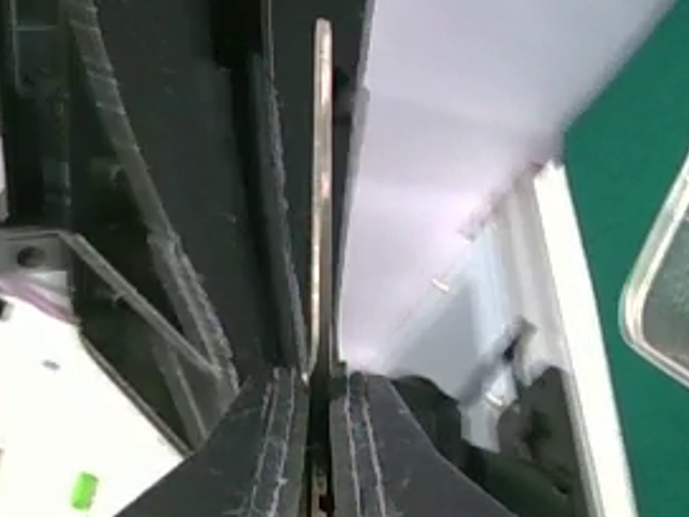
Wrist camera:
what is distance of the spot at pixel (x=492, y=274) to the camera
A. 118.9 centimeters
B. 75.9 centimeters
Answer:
B
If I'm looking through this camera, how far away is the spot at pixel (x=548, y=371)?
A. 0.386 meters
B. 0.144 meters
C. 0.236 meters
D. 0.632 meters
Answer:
D
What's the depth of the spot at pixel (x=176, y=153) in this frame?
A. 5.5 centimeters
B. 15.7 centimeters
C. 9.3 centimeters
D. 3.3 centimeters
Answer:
B
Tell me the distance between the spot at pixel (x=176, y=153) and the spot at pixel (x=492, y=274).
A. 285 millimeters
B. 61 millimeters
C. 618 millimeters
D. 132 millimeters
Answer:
C
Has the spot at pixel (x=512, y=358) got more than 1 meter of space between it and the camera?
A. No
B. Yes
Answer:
A
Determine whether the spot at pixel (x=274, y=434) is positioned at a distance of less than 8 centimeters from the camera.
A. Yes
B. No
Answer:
B
